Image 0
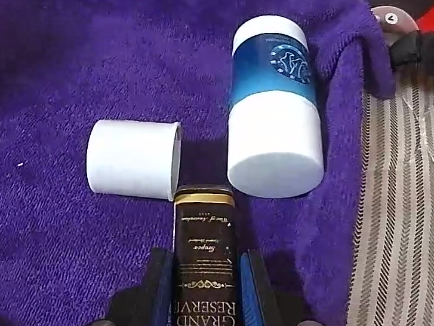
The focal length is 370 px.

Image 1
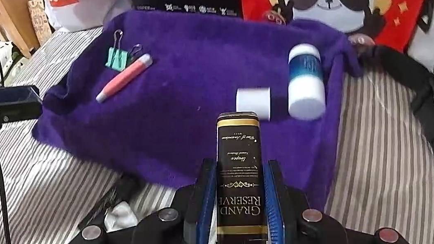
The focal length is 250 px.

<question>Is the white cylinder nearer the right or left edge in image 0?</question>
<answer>Left</answer>
